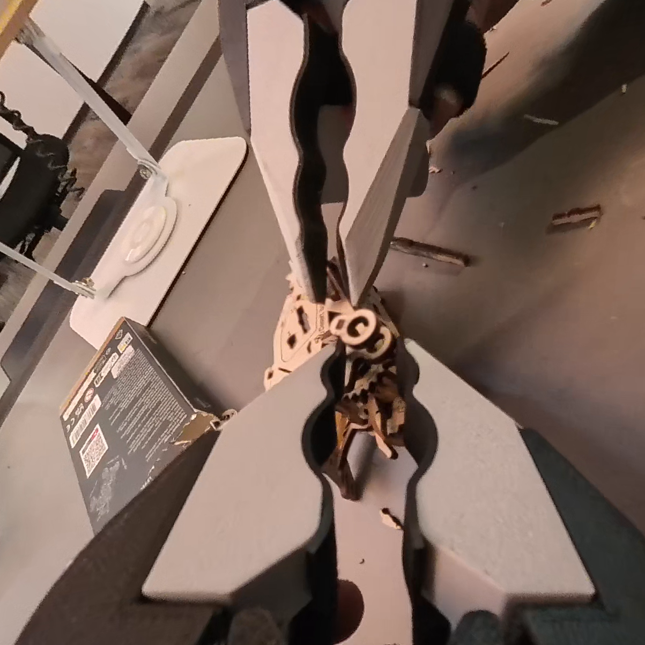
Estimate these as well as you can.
dist the spot at pixel (42,402) to the spot at pixel (535,208) (m)? Reply in plain English.
The distance is about 0.465 metres.
How do the spot at pixel (326,136) and the spot at pixel (42,402) compare, which is closer to the camera? Reply in plain English.
The spot at pixel (326,136) is nearer the lens.
Report the depth value at the spot at pixel (260,53). (Unit: m) Reply in plain English.
0.173 metres or so.
Is the spot at pixel (493,43) set back farther from the camera than the spot at pixel (48,399)?
no
What is the Euclidean distance between the spot at pixel (260,53) and the spot at pixel (48,399) (m)? Reply in plain English.
Best guess: 0.400 metres.
Say the depth of the spot at pixel (282,168). (Unit: m) Reply in plain English.
About 0.168 metres.
So how far away from us is the spot at pixel (535,208) in this picture (m)? Reply in plain English.
0.199 metres from the camera.
